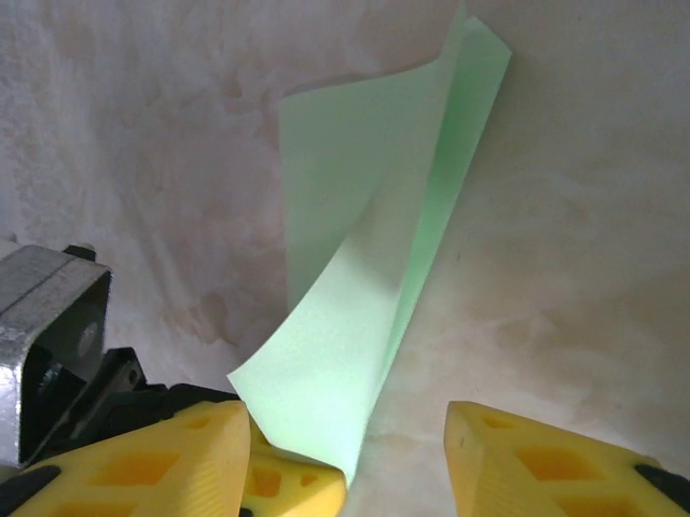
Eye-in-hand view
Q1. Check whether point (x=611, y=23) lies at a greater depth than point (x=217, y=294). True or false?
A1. False.

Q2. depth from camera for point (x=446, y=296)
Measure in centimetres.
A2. Approx. 11.8cm.

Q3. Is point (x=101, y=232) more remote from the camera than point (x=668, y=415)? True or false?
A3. True.

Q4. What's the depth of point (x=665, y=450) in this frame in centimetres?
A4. Approx. 8.8cm.

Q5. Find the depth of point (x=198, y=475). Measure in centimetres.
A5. Approx. 6.4cm.

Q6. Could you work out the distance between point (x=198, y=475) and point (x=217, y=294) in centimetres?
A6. Approx. 14.7cm.

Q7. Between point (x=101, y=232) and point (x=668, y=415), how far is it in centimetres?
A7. Approx. 32.8cm.

